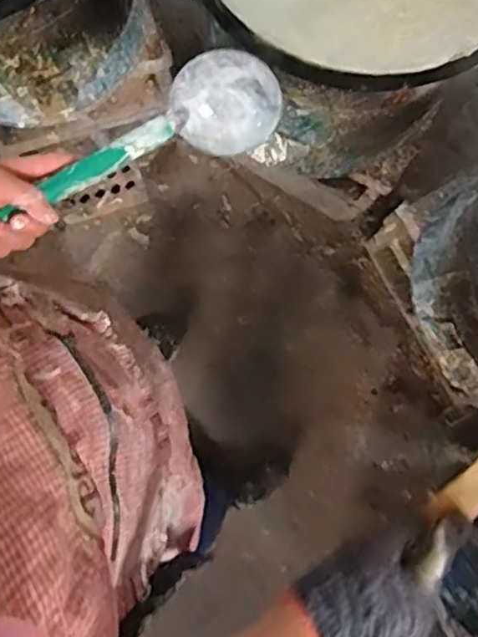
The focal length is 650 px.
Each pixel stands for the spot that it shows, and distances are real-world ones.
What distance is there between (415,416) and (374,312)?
0.732 feet

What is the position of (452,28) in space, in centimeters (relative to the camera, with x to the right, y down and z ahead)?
(21.9, -29.4, 61.1)

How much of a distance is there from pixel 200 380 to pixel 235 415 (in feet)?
0.32

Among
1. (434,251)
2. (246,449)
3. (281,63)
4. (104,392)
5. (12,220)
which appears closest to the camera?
(12,220)

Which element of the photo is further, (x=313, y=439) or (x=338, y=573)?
(x=313, y=439)

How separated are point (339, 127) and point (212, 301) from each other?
71.2 centimetres

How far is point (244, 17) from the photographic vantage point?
2.013ft

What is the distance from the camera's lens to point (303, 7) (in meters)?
0.61

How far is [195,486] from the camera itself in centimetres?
86.0

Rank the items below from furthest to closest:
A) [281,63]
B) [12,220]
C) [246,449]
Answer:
1. [246,449]
2. [281,63]
3. [12,220]

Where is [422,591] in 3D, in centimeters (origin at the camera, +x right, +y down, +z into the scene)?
(12.9, 18.1, 51.9)

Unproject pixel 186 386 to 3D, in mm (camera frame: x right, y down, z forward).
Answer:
(-107, 123, 1423)

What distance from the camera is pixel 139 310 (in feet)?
4.73

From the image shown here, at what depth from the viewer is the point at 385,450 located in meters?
1.43

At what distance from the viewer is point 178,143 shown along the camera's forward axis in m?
1.48

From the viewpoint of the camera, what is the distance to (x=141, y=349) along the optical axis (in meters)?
0.84

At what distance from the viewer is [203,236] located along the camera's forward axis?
145.5cm

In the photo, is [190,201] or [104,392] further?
[190,201]

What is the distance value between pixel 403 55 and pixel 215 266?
0.89m

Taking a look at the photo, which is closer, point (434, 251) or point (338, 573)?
point (338, 573)

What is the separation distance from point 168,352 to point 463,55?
952 mm

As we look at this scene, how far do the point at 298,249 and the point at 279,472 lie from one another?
0.45 metres

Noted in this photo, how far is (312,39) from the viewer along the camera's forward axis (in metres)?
0.61
